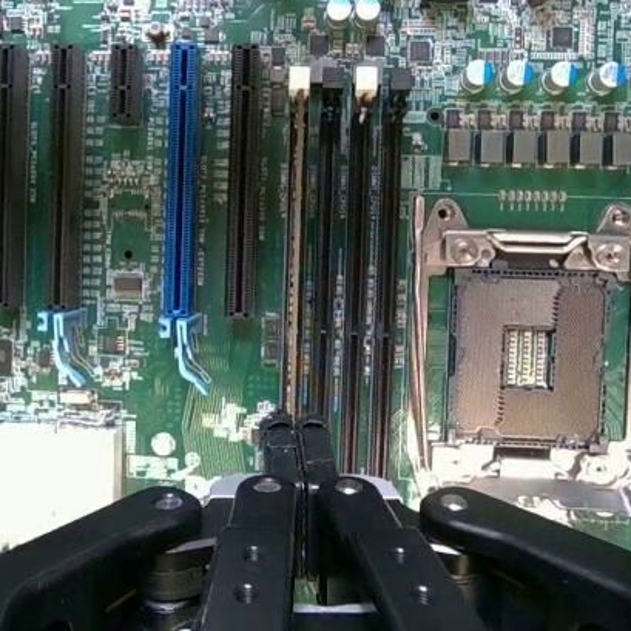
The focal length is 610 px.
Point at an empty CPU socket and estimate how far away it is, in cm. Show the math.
Location: (533, 354)
Edge pixels: (522, 442), (533, 272)
Size in pixels = √((533 − 522)² + (442 − 272)²) = 170 px
Physical size ≈ 5.6 cm
Distance = focal length × physical size / size in pixels = 610 × 5.6 / 170 = 20.1 cm
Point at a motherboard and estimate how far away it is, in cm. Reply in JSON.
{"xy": [124, 199], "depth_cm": 21.1}
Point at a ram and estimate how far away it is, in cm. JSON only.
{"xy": [296, 246], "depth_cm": 20.2}
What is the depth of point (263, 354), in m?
0.207
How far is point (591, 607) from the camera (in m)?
0.081
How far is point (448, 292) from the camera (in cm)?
20.1
